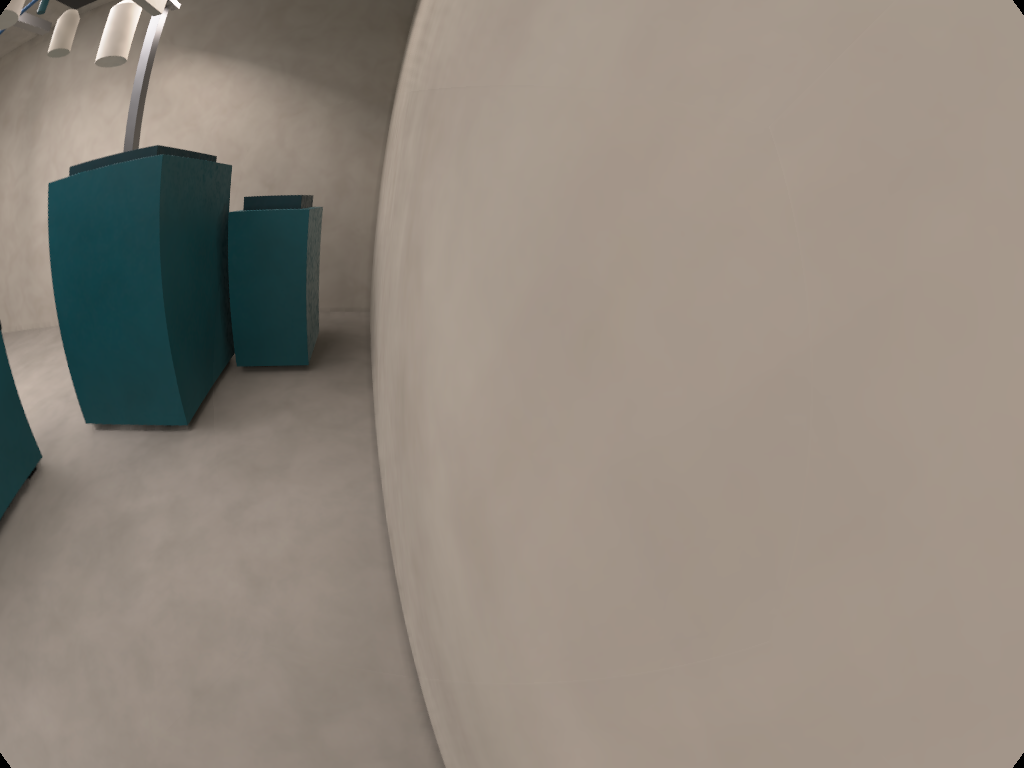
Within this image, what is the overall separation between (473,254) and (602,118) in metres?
0.145

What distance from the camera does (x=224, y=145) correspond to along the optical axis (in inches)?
102.34

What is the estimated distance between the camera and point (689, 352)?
80 millimetres

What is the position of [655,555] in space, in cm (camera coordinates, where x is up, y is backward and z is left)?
(-4.5, -8.9, -3.8)

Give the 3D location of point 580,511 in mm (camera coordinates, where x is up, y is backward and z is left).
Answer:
(-44, -124, -23)

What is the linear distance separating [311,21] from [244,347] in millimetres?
3510

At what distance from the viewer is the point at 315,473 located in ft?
5.565

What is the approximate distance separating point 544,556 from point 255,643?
4.539ft

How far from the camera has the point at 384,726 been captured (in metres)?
0.755

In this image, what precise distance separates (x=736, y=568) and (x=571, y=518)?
0.231ft

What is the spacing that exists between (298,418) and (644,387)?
239.3 cm

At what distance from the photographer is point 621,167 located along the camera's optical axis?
0.098 metres

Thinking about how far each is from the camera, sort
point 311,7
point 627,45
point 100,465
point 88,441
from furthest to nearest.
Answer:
point 311,7 → point 88,441 → point 100,465 → point 627,45

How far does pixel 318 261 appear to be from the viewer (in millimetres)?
2853

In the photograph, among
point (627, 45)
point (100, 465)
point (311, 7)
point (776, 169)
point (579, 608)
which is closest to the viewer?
point (776, 169)

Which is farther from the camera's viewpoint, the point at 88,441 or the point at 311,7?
the point at 311,7

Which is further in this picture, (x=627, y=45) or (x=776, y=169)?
(x=627, y=45)

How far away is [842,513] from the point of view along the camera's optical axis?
44 millimetres

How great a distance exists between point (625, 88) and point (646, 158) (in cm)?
3.0

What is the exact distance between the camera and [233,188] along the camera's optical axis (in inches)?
112.95

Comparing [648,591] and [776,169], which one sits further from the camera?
[648,591]

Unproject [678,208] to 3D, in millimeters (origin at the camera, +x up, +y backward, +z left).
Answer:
(43, -80, -40)

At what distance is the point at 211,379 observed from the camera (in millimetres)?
2049
